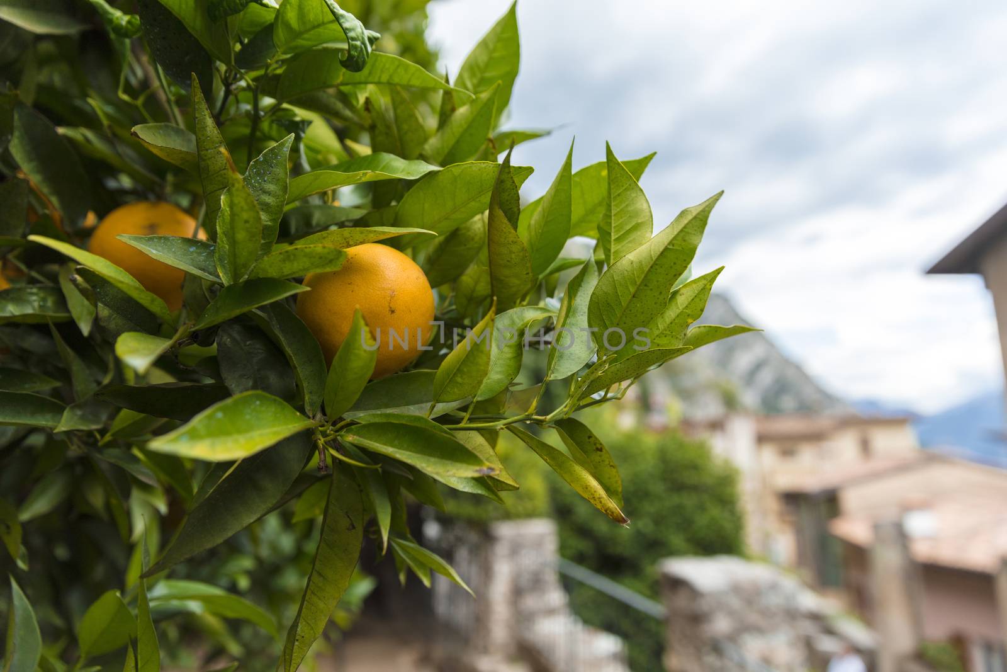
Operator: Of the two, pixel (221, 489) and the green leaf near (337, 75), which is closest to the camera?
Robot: Pixel (221, 489).
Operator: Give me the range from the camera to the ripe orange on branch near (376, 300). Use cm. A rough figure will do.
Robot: 38 cm.
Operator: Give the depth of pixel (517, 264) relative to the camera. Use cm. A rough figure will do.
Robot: 40 cm.
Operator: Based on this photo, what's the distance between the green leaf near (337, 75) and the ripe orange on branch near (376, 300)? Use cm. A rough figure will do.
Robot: 14 cm.
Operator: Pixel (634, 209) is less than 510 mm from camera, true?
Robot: Yes.
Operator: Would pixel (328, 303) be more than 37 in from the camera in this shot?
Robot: No.
